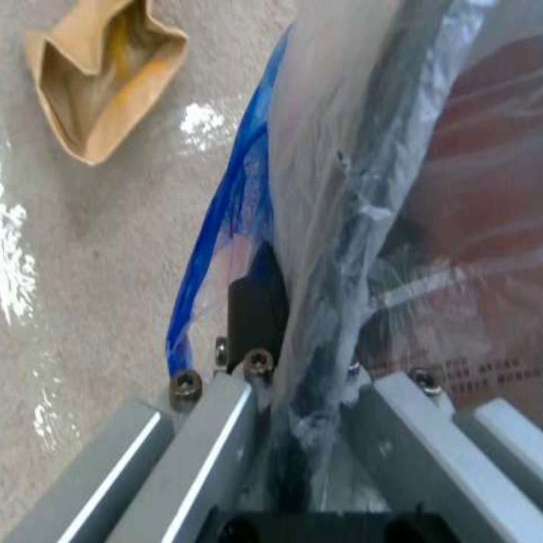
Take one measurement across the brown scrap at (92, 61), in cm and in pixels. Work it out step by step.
Physical span ≈ 13.1 cm
Endpoints: (53, 26), (147, 112)
Span in the image = √((147 - 53)² + (112 - 26)²) = 127 px
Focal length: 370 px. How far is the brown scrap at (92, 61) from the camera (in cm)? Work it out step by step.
Distance = focal length · physical span / span in the image = 370 · 13.1 / 127 = 38.2 cm
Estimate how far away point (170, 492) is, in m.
0.066
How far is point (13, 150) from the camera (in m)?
0.383
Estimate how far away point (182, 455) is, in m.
0.073
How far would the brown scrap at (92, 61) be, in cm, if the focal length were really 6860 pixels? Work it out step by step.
Distance = focal length · physical span / span in the image = 6860 · 13.1 / 127 = 707.6 cm
